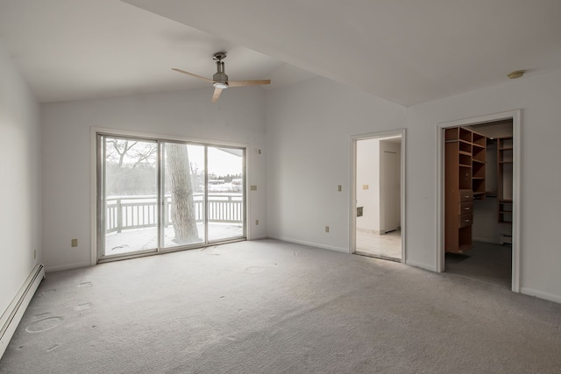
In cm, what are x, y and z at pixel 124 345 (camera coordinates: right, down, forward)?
(-118, 120, 213)

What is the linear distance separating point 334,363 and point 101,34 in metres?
3.23

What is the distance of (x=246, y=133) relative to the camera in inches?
233

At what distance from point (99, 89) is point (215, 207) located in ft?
9.05

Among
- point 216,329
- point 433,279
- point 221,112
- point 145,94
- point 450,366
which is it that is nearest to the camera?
point 450,366

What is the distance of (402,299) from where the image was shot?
2934mm

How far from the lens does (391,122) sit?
4277 millimetres

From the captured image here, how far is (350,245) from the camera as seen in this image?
15.9ft

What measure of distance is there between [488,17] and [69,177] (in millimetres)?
4938

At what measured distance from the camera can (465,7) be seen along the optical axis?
175 cm

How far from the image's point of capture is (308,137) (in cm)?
544

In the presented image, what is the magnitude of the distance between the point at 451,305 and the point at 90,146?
500 centimetres

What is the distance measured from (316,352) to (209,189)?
399 centimetres

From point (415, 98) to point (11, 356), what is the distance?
4.68 metres

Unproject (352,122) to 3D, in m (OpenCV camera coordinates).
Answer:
(1.22, -1.10, 4.77)

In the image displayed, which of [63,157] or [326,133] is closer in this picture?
[63,157]

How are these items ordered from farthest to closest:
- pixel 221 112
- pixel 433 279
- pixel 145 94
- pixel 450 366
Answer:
pixel 221 112, pixel 145 94, pixel 433 279, pixel 450 366

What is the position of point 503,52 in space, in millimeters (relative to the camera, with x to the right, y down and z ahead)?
(1887, -1135, 2383)

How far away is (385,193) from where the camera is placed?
6.79m

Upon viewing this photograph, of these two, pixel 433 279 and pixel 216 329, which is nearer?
pixel 216 329

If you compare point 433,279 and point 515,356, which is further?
point 433,279

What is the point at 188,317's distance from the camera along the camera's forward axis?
2.57 m

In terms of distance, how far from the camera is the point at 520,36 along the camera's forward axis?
2.09 m
